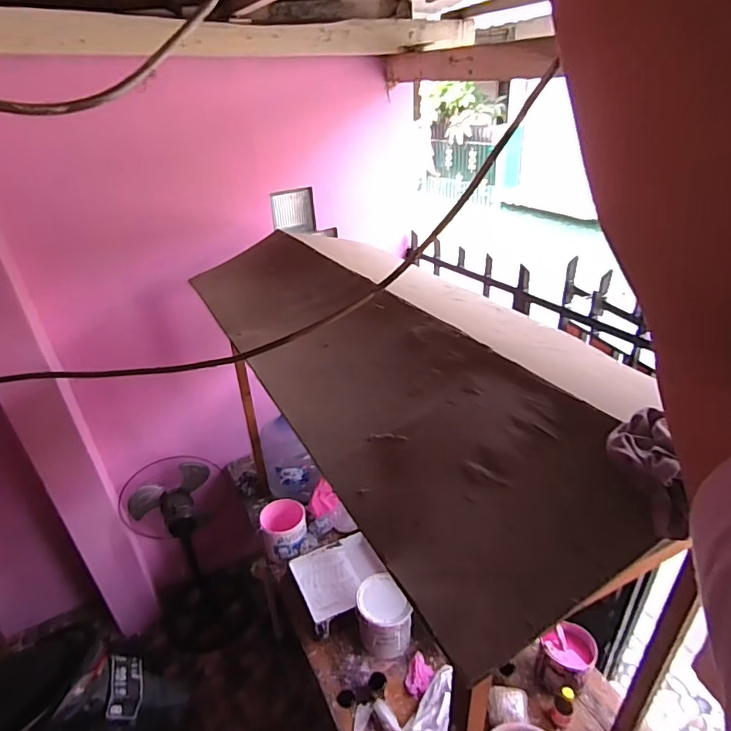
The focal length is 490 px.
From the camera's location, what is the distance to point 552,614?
1.851 feet

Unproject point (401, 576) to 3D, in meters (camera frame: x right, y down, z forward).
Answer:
(0.047, 0.279, 0.640)

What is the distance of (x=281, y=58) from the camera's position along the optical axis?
5.953ft

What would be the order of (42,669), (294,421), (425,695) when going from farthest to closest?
(42,669), (425,695), (294,421)

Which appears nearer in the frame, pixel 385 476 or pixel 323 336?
pixel 385 476

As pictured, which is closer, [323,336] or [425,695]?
[323,336]

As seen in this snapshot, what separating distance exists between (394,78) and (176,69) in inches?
35.36

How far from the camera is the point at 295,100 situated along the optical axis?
1.957 metres

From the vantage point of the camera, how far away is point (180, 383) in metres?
2.279

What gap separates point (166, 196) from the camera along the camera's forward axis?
1.926 metres

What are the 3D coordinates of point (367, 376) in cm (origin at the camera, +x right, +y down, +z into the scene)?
(0.3, 2.4, 101.8)

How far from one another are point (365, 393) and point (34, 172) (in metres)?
1.451

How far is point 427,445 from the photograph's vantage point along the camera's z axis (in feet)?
2.670

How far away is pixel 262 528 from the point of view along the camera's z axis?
192.3 cm

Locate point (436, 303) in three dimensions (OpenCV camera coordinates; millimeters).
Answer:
(184, -161, 1310)

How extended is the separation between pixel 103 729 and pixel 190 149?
7.398ft

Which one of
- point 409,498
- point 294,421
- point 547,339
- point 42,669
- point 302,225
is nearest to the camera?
point 409,498

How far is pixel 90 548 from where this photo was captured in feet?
7.309

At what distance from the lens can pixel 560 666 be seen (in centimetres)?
146.1

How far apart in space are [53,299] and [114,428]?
0.647m

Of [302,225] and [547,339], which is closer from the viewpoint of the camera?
[547,339]

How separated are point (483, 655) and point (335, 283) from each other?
104.9 centimetres

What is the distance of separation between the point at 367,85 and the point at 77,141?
3.761 ft
